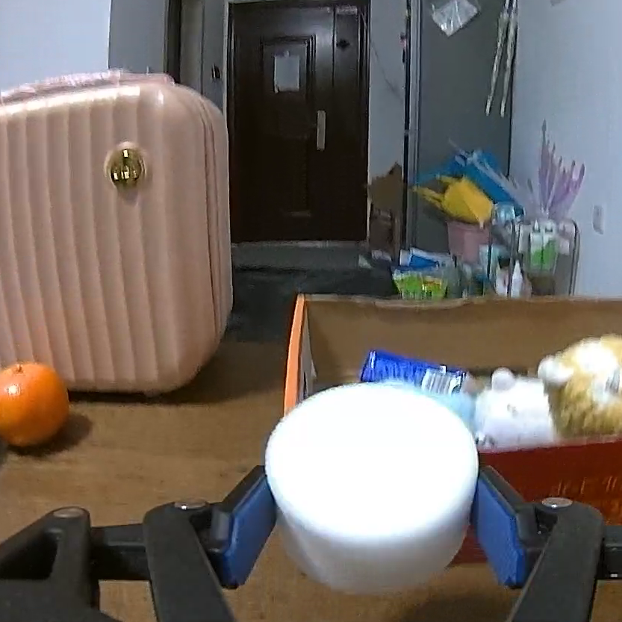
1. In a horizontally flipped copy of this image, which side of the white foam cylinder at (x=372, y=469) would the yellow plush toy at (x=600, y=384) be on, right or left?
[a] right
[b] left
[b] left
2. Using only one horizontal arrow key, which one, right or left, walks a crosshair from the white foam cylinder at (x=372, y=469) onto the yellow plush toy at (x=600, y=384)?
[a] right
[b] left
[a] right
